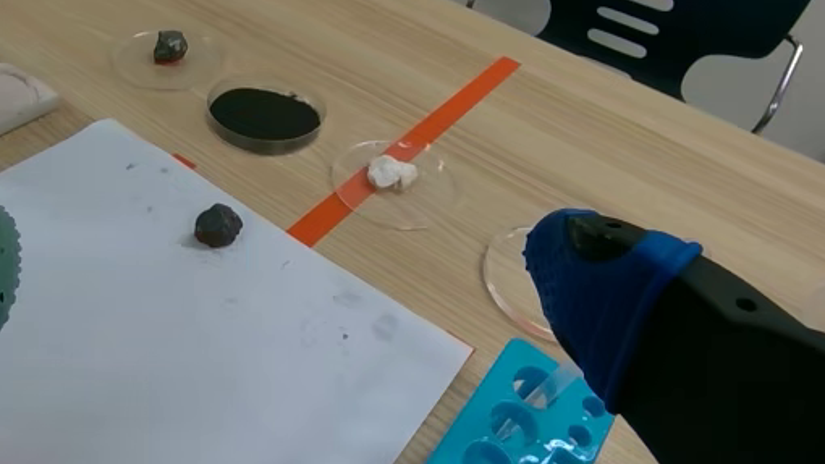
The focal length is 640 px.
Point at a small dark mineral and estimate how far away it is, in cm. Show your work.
Pixel: (217, 227)
Endpoints: (205, 245), (229, 208)
Apparent size = √((229 - 205)² + (245 - 208)²) = 44 px
Physical size ≈ 2.6 cm
Distance from the camera = focal length × physical size / apparent size = 640 × 2.6 / 44 = 37.8 cm
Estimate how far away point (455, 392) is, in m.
0.327
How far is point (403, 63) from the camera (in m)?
0.548
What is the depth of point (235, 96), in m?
0.476
